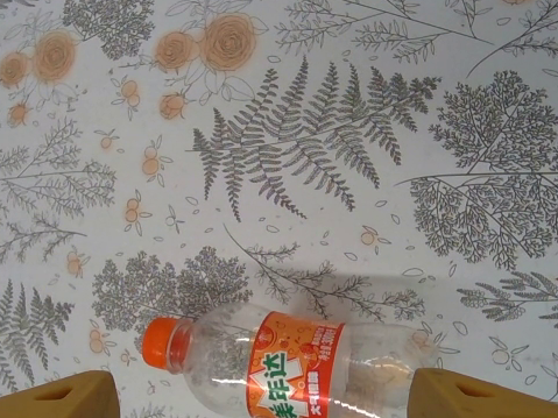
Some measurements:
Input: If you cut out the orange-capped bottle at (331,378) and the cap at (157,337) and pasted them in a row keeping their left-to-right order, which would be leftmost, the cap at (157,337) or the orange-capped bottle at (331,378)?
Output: the cap
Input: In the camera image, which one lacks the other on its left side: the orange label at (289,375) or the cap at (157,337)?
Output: the cap
